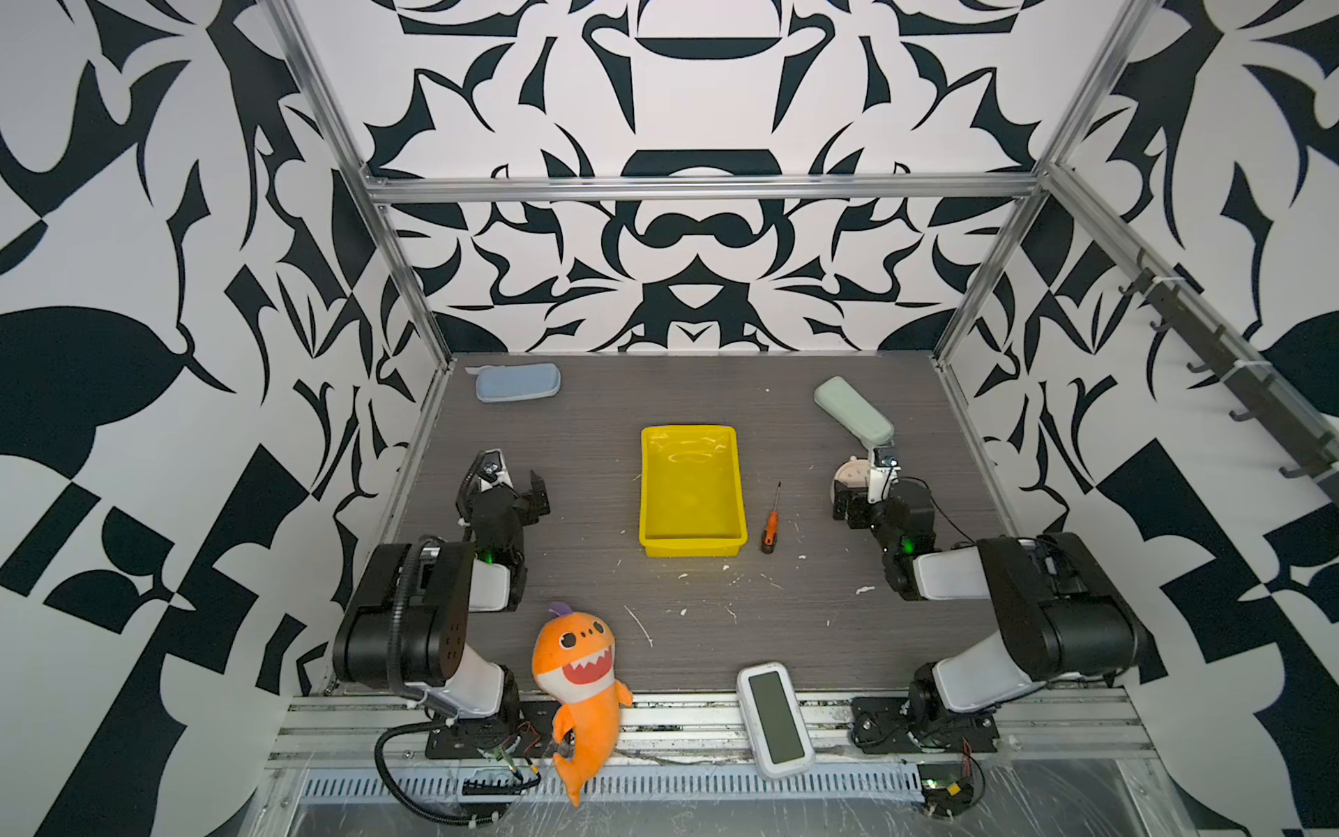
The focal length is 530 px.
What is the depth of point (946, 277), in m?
1.134
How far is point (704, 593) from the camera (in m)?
0.890
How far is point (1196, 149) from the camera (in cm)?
70.3
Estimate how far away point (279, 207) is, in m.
0.768
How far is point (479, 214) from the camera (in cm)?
101.1
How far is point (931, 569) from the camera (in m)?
0.667
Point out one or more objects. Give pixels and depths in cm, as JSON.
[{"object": "orange shark plush toy", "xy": [573, 653], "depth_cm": 74.2}, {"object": "yellow plastic bin", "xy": [692, 504], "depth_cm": 99.2}]
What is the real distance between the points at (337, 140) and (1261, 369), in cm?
130.4
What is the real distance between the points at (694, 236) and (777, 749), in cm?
87.4
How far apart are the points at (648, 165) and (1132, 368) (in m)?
0.819
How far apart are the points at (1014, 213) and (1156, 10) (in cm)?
31.8
